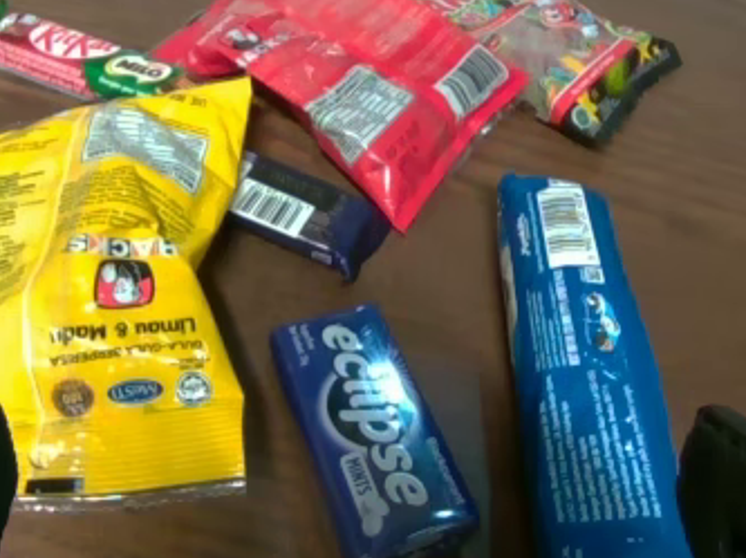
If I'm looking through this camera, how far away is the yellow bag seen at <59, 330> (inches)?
8.0
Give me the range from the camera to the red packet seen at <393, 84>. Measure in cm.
31.2
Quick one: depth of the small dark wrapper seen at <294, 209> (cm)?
28.0
